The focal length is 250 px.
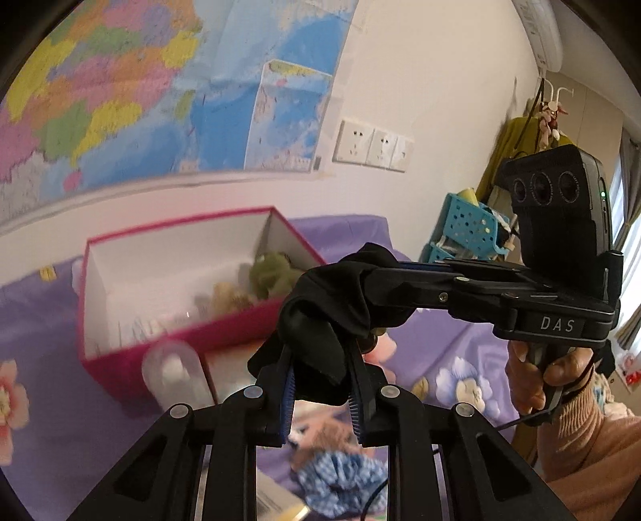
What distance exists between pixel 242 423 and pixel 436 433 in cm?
6.1

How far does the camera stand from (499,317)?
85 mm

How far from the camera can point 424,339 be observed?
1.206 ft

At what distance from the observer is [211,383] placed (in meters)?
0.192

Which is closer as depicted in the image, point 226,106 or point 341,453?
point 341,453

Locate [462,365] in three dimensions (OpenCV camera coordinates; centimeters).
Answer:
(22.6, 13.4, 33.5)

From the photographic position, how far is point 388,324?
0.431ft

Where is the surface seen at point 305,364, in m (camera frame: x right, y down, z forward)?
(-0.007, 0.036, 0.104)

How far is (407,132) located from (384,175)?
5.08 inches

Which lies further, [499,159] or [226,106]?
[499,159]

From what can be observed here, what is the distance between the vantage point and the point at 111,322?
232mm

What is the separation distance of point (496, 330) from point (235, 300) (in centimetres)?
24.8

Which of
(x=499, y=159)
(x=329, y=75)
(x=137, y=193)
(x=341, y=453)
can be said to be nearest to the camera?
(x=341, y=453)

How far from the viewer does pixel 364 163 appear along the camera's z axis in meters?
0.482

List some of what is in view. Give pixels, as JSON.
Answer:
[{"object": "clear plastic bottle", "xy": [176, 377]}]

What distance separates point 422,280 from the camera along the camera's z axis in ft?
0.364

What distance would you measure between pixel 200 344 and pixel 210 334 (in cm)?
1.6

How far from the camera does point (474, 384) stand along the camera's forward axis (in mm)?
309
